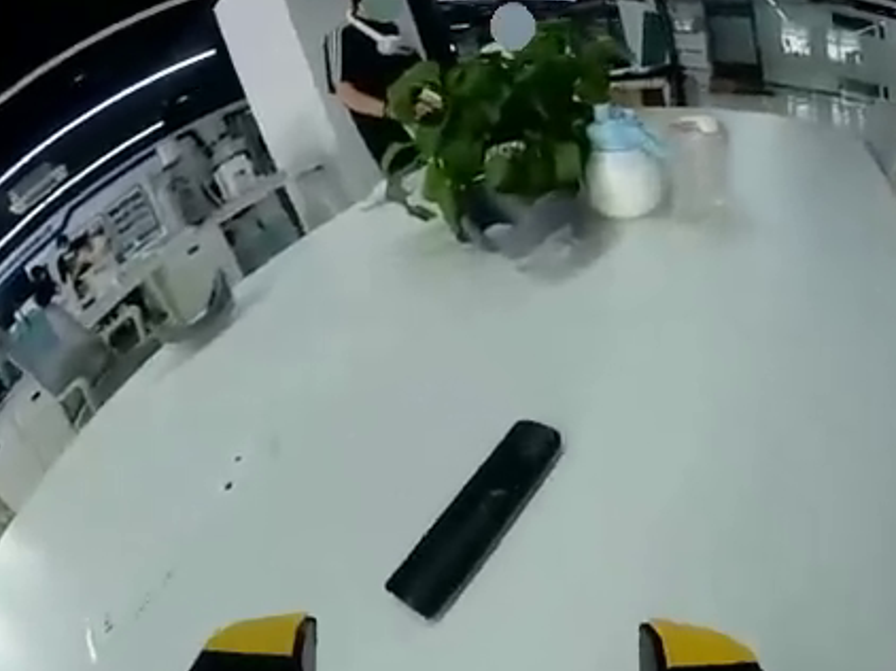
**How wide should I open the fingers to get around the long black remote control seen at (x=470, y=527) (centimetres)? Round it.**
About 4 centimeters.

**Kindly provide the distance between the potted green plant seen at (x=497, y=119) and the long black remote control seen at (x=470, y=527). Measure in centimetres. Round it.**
About 45 centimeters.

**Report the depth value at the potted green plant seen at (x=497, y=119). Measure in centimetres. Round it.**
About 46 centimeters.

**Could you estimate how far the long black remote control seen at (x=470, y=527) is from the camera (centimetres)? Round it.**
About 27 centimeters.

